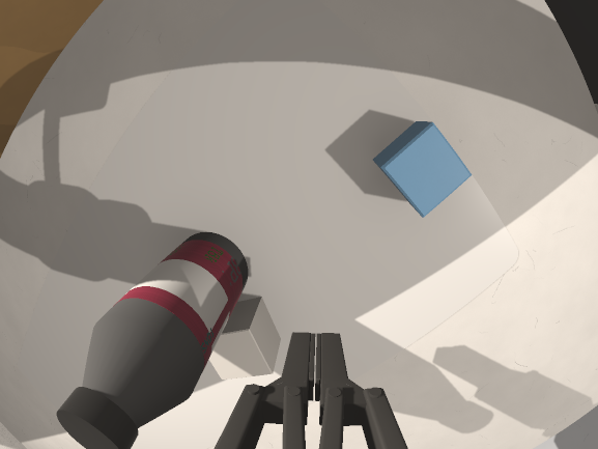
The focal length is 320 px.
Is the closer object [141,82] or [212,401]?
[141,82]

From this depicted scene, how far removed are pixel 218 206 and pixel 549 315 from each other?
28.3cm

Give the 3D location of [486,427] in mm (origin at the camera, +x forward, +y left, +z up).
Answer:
(253, -205, -225)

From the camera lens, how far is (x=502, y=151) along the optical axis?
6.70 inches

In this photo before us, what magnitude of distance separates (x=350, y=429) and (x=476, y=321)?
162 mm

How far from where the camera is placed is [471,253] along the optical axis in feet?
0.634

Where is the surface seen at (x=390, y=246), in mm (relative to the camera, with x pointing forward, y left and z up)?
(197, -59, -14)

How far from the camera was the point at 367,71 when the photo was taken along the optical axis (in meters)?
0.165

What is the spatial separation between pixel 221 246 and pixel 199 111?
8.6cm

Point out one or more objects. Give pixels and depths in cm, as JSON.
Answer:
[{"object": "bottle", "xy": [154, 344], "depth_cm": 10.8}, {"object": "cube", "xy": [423, 166], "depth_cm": 14.6}, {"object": "block", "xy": [247, 342], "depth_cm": 18.5}]

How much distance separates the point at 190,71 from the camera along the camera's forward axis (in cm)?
17.4

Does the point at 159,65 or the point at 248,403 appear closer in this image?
the point at 248,403

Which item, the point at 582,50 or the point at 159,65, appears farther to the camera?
the point at 582,50

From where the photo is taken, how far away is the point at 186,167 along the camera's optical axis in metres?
0.194

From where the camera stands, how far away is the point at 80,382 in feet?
0.961

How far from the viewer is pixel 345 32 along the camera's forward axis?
0.159 meters

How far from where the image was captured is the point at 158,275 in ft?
0.480

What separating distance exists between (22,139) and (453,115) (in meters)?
0.346
